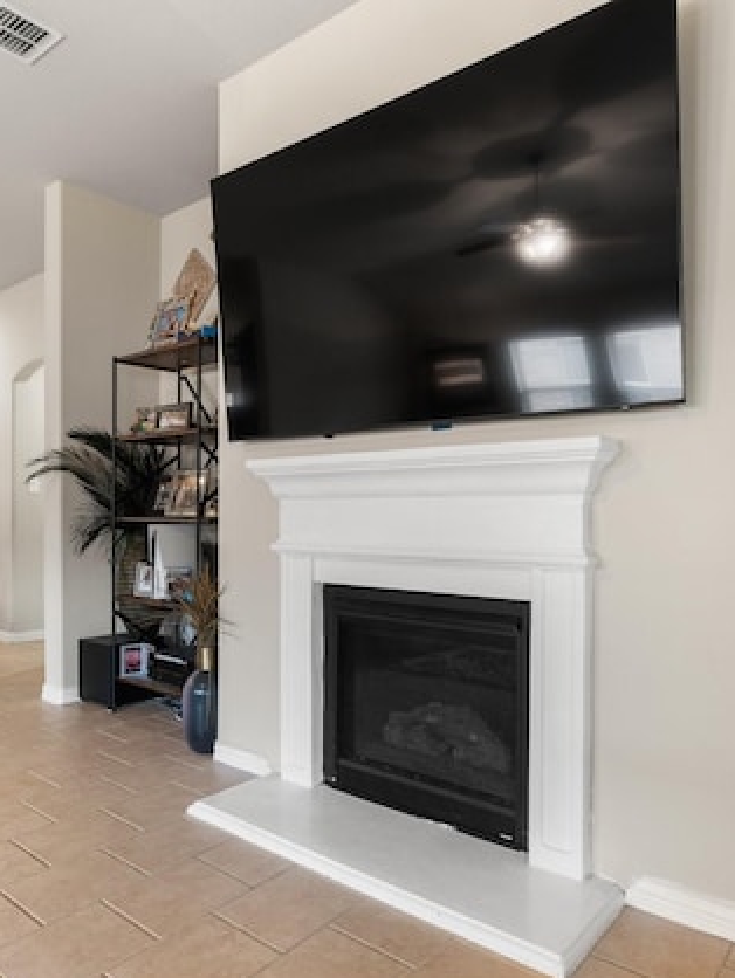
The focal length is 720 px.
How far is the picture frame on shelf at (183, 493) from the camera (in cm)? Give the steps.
Edge pixels: (180, 470), (180, 517)
True span: about 23.0 cm
Span in pixels = 517 - 470 = 47 px
Depth = focal length * true span / span in pixels = 720 * 23.0 / 47 = 352.3 cm
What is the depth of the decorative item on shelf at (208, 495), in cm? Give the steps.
Edge pixels: (208, 465), (208, 518)
True span: about 25.5 cm
Span in pixels = 518 - 465 = 53 px
Depth = focal length * true span / span in pixels = 720 * 25.5 / 53 = 346.4 cm
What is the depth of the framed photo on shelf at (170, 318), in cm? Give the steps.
Edge pixels: (169, 297), (169, 343)
True span: about 23.3 cm
Span in pixels = 343 - 297 = 46 px
Depth = focal length * true span / span in pixels = 720 * 23.3 / 46 = 364.7 cm
